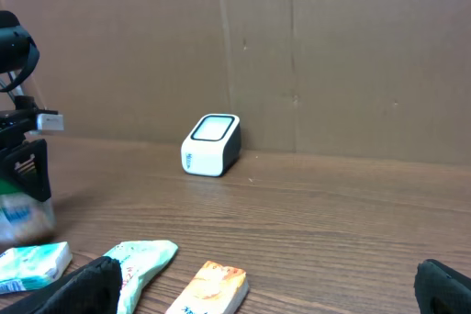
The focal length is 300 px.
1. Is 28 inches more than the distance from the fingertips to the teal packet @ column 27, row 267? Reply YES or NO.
YES
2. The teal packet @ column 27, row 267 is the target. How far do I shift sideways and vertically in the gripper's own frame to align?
left 10.9 inches, then down 6.7 inches
